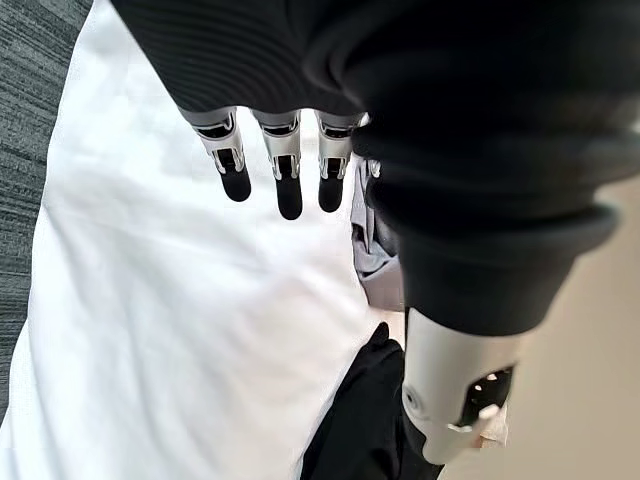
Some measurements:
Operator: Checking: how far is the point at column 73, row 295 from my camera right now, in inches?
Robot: Around 10.6 in.
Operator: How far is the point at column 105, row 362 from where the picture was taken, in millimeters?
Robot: Around 265 mm.
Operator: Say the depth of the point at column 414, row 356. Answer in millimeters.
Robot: Around 83 mm.
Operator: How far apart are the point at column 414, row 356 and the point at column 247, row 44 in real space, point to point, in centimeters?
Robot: Around 8.3 cm.
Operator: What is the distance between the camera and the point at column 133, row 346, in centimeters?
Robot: Around 26.8 cm.
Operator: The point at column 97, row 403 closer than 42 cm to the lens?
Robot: Yes.
